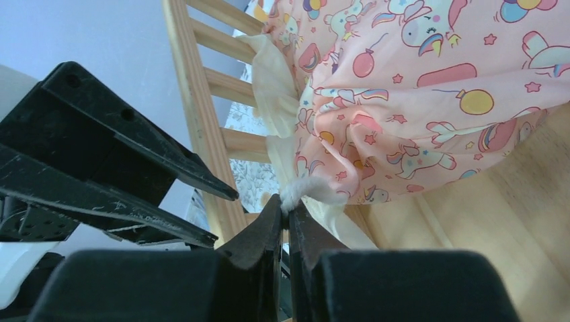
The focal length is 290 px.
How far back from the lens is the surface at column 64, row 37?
55.2 cm
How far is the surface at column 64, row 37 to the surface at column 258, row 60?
44.5 cm
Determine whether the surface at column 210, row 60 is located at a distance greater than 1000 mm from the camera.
no
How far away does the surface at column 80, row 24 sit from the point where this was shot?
55.7 cm
